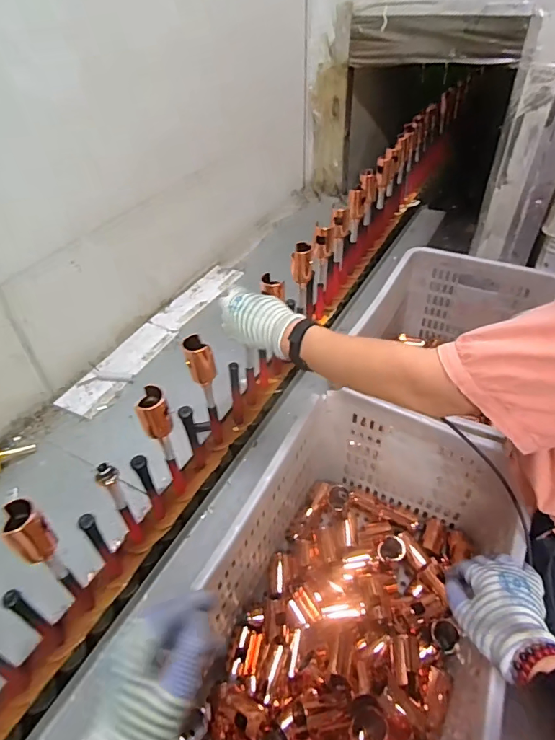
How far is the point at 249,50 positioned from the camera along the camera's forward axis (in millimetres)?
1277

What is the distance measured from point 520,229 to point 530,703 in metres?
1.471

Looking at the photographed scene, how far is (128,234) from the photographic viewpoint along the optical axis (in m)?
1.030

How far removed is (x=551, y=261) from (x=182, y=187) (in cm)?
121.5

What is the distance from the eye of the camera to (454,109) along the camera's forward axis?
78.02 inches

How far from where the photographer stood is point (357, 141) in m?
1.921

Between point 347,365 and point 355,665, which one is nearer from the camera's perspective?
point 347,365

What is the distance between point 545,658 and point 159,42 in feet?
4.204

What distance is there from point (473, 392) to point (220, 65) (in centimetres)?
117.9

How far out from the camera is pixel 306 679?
26.00 inches

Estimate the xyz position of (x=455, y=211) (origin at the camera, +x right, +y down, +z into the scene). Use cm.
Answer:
(86.1, -76.6, 220.3)

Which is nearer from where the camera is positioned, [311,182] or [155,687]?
[155,687]

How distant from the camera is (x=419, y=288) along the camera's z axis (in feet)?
4.041

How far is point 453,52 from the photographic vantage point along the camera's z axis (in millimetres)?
1341

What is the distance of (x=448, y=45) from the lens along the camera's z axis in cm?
133.2

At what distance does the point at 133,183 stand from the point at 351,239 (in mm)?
542

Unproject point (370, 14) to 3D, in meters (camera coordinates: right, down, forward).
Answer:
(0.274, -1.052, 1.345)

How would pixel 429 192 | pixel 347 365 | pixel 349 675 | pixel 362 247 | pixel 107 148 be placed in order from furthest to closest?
pixel 429 192 > pixel 362 247 > pixel 107 148 > pixel 349 675 > pixel 347 365

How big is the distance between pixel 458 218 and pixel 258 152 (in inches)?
49.94

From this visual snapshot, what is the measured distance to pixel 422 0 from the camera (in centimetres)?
128.3

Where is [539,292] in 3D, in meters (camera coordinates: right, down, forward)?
(0.647, -0.191, 1.123)

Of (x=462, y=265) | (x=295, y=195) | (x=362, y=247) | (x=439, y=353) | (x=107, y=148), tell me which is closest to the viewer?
(x=439, y=353)
